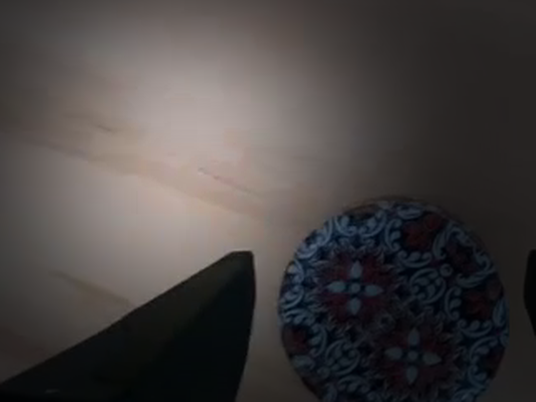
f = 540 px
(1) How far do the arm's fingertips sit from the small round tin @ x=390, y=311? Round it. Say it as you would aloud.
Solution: Four centimetres.
